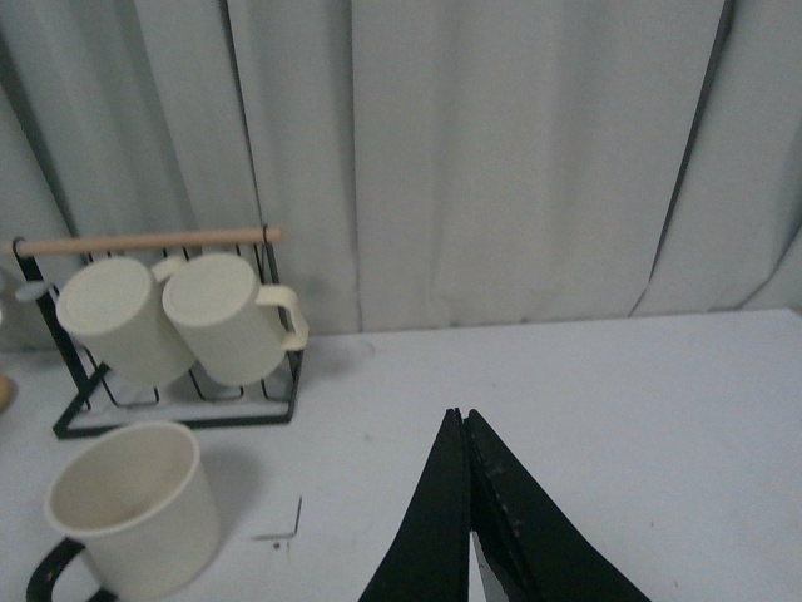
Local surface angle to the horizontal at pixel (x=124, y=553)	86°
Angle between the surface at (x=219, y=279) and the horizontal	22°
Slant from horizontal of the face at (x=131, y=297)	29°
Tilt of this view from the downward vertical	59°
